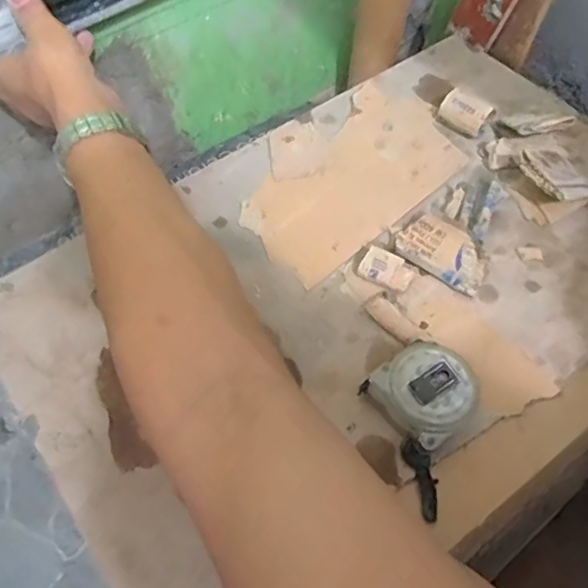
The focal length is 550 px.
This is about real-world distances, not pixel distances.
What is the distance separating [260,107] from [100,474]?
0.510 meters

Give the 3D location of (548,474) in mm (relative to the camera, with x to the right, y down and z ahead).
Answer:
(177, 125, 379)

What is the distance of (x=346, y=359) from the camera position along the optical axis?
40.6cm

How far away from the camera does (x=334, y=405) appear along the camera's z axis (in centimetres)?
38.6

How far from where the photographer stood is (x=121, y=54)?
1.803ft

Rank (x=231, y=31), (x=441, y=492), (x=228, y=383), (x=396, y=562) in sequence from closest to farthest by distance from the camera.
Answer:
(x=396, y=562), (x=228, y=383), (x=441, y=492), (x=231, y=31)

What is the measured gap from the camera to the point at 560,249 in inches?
18.25

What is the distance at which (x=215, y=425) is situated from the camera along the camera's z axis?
245mm

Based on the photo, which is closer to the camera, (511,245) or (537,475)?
(537,475)

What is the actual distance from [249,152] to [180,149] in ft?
0.684

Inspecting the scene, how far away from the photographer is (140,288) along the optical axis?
0.920 ft

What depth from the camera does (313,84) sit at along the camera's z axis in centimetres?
73.8

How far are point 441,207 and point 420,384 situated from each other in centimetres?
18.6

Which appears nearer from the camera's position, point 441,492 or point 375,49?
point 441,492

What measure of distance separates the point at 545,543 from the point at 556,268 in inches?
12.12

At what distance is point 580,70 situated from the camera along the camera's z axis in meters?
0.730

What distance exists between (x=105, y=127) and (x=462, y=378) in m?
0.294

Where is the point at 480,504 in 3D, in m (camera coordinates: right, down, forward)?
(0.122, 0.138, 0.358)

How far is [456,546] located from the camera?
33.9 cm

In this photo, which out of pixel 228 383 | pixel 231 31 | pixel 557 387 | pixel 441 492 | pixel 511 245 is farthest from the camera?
pixel 231 31

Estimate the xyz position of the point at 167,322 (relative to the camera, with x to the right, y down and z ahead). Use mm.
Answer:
(-64, 14, 275)

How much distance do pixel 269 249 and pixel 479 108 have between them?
245 millimetres

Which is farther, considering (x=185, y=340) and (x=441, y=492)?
(x=441, y=492)
